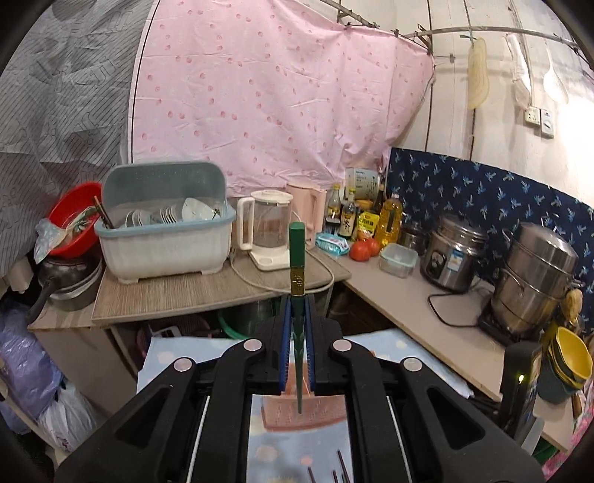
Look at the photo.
The pink holder at (322, 412) — depth (centimeters)?
Answer: about 29.4cm
Give the depth of pixel (377, 116) relative to the camera. Use centimeters.
Answer: about 98.3cm
Of pixel (266, 167) and pixel (110, 266), which sits deeper in the scene?
Answer: pixel (266, 167)
What distance is pixel (207, 168) from the camera at (centimeters)?
Answer: about 63.0cm
What's the straight distance from the pink holder at (322, 412) over to pixel (306, 104) (centimeters)?
Answer: about 99.8cm
What is the distance between the camera and pixel (310, 54) (centimeters)?
Answer: about 73.4cm
what depth is pixel (326, 230) at
Use centimeters.
Answer: about 106.2cm
Where along the depth axis is pixel (306, 104), counting from the camera (centimeters)?
Answer: about 82.9cm
